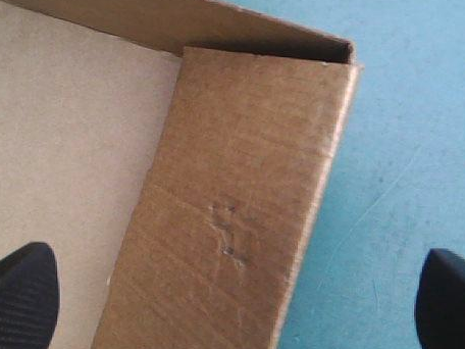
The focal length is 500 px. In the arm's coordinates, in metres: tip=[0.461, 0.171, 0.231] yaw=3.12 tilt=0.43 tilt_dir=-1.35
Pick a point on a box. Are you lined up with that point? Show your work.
Box: at (93, 100)
Where the gripper would land: (251, 253)
Error right in the picture ≈ -0.093 m
Error up in the picture ≈ 0.065 m
Picture right, in the arm's axes = (cos(yaw), sin(yaw)) = (cos(3.12), sin(3.12)) = (-1.000, 0.022)
Picture up, in the arm's axes = (-sin(yaw), cos(yaw)) = (-0.022, -1.000)
Move = error right · picture right + error up · picture up = -0.093 · (-1.000, 0.022) + 0.065 · (-0.022, -1.000) = (0.092, -0.067) m
Goal = tip + move = (0.461, 0.171) + (0.092, -0.067) = (0.553, 0.104) m
Distance to move = √(0.092² + (-0.067)²) = 0.114 m
Lined up (within 0.02 m)? 0.114 ≥ 0.02, so no
